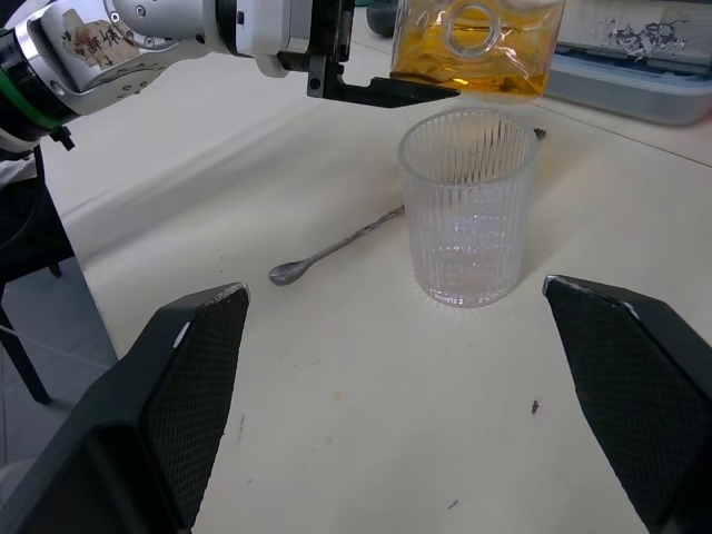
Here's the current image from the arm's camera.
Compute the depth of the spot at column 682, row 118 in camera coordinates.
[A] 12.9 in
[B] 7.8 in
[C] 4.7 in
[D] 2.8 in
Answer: [A] 12.9 in
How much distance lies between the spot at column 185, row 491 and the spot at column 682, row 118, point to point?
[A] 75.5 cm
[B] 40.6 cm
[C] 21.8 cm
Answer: [B] 40.6 cm
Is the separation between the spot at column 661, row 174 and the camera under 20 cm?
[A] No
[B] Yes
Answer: [A] No
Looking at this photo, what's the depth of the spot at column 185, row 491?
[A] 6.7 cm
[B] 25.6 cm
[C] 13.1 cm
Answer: [A] 6.7 cm
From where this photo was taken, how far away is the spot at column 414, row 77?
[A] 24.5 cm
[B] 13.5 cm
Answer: [A] 24.5 cm
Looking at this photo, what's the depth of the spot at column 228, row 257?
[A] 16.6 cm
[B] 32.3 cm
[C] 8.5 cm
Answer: [B] 32.3 cm
